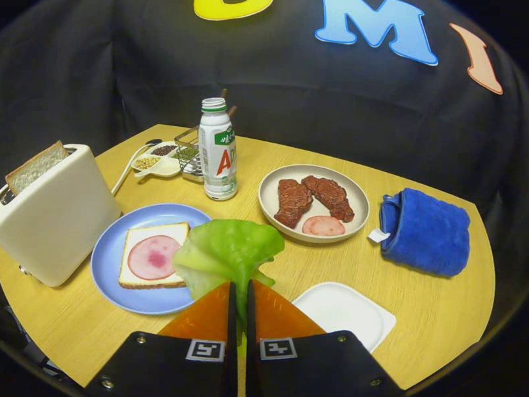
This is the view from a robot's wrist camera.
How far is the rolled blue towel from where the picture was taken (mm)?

240

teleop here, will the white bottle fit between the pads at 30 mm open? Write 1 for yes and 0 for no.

0

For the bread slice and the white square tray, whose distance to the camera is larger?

bread slice

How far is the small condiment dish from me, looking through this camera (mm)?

516

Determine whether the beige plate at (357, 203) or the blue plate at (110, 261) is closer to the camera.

blue plate

